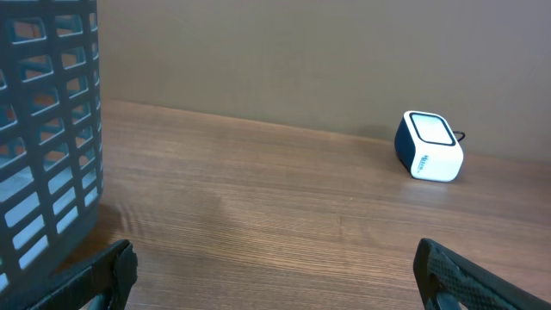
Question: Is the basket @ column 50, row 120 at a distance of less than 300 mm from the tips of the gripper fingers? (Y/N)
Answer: Y

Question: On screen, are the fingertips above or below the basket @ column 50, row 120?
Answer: below

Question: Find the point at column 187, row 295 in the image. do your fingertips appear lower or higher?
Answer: higher

